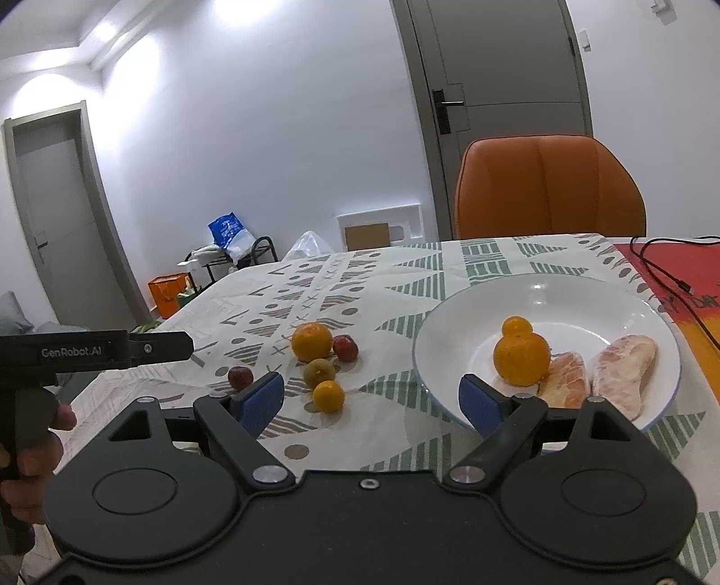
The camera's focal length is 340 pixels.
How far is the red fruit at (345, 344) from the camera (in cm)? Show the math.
True size ≈ 2.7 cm
Edges: (345, 334), (345, 363)
Apparent size = 363 − 334 = 29 px
Distance = focal length × true size / apparent size = 340 × 2.7 / 29 = 31.7 cm
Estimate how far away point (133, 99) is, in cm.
172.6
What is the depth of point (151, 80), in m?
1.64
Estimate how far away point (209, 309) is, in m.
0.50
